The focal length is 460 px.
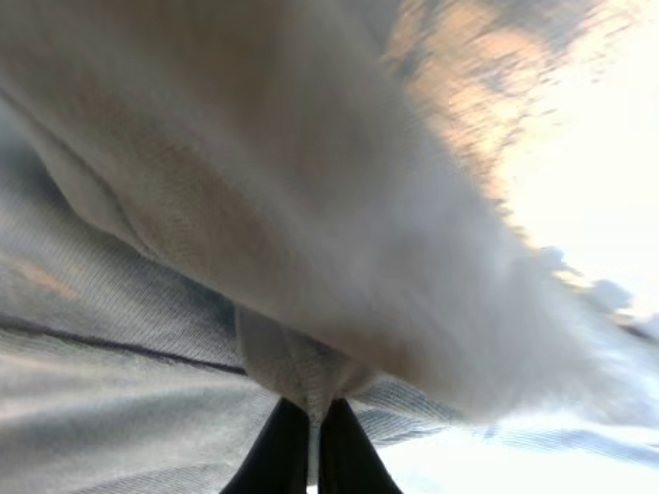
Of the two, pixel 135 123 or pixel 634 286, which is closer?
pixel 135 123

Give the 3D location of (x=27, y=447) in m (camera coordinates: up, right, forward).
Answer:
(-0.053, -0.081, 0.117)

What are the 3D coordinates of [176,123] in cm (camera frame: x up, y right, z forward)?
(2.2, -2.7, 8.0)

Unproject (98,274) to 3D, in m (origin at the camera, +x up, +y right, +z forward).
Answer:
(-0.006, -0.048, 0.093)

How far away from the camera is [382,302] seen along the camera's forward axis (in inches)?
4.11

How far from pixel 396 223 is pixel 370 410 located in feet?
0.174

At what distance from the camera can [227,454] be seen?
0.404ft

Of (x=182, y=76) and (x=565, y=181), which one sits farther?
(x=565, y=181)

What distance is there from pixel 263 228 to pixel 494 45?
55 mm

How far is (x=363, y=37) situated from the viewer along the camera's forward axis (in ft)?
0.254

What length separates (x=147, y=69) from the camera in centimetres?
7.5

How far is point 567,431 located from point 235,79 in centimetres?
13.5

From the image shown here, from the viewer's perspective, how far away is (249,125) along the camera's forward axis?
82 mm

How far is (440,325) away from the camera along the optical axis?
0.111m

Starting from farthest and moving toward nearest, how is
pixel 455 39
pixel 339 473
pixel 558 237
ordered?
pixel 558 237
pixel 455 39
pixel 339 473

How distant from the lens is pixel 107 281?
9.4cm

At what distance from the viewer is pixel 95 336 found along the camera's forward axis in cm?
10.0

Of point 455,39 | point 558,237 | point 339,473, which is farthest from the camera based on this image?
point 558,237

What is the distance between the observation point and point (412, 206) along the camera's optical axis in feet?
0.312

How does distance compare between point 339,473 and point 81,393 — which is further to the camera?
point 81,393

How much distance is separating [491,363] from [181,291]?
80 mm

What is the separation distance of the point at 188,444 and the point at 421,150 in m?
0.096

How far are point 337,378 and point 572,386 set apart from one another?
68mm
